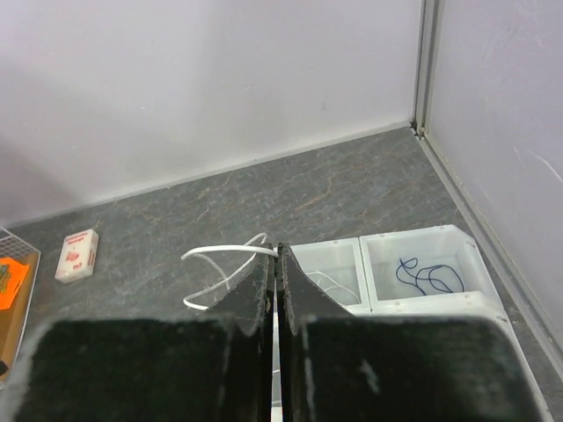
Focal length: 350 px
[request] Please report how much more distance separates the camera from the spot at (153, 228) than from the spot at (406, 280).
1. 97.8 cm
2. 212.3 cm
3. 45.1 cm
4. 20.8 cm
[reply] 4
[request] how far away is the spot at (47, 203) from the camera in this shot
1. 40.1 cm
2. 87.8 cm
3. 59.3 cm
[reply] 2
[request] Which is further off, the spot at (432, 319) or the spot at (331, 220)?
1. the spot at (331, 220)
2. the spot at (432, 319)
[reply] 1
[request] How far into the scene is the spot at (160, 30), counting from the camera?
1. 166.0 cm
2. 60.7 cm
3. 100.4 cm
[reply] 2
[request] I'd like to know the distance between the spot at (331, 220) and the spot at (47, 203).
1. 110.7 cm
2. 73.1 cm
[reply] 2
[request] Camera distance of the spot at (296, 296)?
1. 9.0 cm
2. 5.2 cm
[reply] 1
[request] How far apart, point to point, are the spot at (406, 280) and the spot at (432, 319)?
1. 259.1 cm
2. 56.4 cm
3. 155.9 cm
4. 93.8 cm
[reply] 2
